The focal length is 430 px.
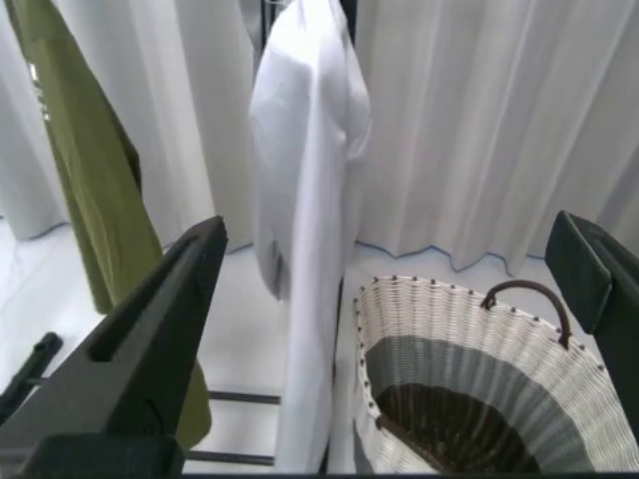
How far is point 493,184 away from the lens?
124.3 centimetres

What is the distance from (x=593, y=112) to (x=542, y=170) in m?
0.20

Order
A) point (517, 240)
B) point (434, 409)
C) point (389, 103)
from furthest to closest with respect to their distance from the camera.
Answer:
1. point (517, 240)
2. point (389, 103)
3. point (434, 409)

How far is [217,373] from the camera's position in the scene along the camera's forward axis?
109.9 centimetres

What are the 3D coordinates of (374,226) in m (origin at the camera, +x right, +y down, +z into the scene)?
(0.183, -0.043, 1.409)

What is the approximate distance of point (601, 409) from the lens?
2.014ft

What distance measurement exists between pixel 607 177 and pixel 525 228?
0.924 feet

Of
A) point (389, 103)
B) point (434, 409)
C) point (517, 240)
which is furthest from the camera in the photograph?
point (517, 240)

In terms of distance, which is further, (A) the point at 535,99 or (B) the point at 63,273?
(B) the point at 63,273

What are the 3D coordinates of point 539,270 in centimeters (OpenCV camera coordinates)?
(76.5, 10.8, 142.7)

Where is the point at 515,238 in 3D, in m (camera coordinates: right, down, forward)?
(0.657, -0.003, 1.384)

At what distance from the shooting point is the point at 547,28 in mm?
970

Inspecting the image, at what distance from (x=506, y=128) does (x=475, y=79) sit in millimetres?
164

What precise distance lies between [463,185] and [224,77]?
0.74 m

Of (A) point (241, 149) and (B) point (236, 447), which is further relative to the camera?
(A) point (241, 149)

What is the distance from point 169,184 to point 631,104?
52.21 inches

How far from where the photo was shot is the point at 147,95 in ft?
3.77

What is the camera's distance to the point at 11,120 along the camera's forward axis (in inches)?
49.56

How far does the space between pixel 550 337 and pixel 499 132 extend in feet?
2.16

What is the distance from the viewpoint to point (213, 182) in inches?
50.30

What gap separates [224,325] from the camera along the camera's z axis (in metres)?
1.21

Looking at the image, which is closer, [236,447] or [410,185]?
[236,447]

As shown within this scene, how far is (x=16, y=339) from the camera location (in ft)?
3.74
